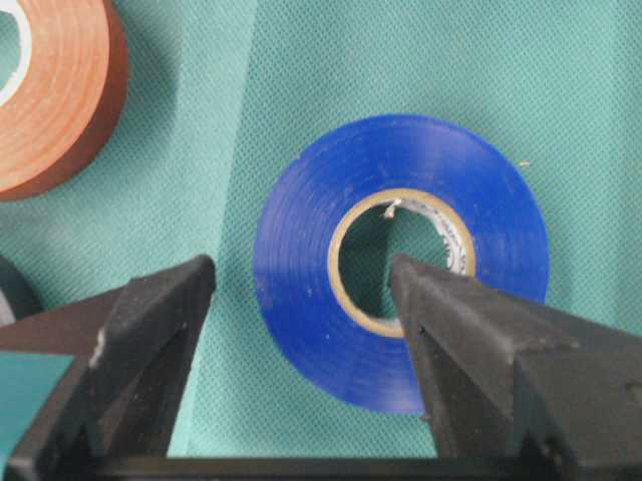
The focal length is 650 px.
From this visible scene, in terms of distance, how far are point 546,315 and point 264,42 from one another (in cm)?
11.2

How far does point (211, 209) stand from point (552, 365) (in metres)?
0.113

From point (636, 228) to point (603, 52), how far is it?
0.164 ft

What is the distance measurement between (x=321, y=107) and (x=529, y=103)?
0.058m

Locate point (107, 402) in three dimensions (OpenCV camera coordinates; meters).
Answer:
(-0.030, 0.022, 0.092)

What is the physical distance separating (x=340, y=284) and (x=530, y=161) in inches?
2.59

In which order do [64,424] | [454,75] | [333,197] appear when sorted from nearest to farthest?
[64,424] < [333,197] < [454,75]

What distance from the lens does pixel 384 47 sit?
180 mm

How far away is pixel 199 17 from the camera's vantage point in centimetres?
17.9

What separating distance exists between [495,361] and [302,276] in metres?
0.073

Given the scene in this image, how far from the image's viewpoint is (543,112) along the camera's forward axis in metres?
0.181

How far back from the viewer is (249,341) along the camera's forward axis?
0.585 feet

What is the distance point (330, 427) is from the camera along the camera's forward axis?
179 mm

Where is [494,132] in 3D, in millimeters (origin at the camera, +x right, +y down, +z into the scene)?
(49, -32, 180)

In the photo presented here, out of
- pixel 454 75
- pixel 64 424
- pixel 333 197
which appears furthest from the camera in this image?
pixel 454 75

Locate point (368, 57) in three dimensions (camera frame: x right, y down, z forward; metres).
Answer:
(0.014, -0.053, 0.180)

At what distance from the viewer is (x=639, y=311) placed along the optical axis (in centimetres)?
18.1

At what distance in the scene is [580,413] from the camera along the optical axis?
7.9 centimetres

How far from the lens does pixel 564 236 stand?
0.181 m

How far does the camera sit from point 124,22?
0.178 meters

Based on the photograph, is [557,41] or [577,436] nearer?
[577,436]

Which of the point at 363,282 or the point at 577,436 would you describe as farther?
the point at 363,282

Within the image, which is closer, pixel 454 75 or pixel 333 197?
pixel 333 197
